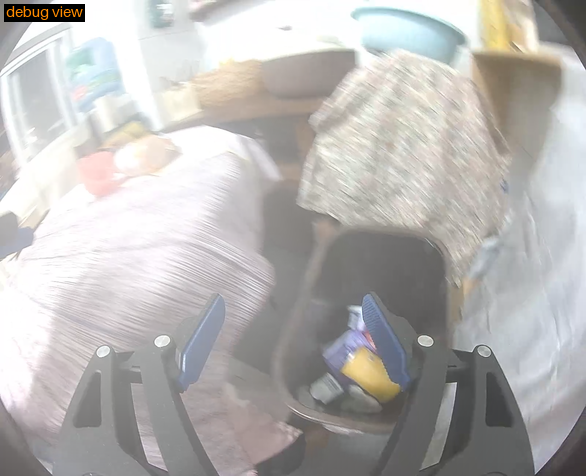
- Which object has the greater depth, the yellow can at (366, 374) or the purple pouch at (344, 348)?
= purple pouch
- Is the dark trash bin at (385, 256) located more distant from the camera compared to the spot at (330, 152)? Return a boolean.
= False
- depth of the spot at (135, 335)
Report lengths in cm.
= 11.4
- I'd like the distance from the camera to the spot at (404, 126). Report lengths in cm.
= 43.6
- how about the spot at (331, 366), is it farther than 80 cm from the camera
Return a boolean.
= False
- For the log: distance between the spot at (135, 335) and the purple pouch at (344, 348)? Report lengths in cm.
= 38.0
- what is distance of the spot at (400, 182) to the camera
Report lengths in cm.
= 53.6
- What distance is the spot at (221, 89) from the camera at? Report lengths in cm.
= 58.5
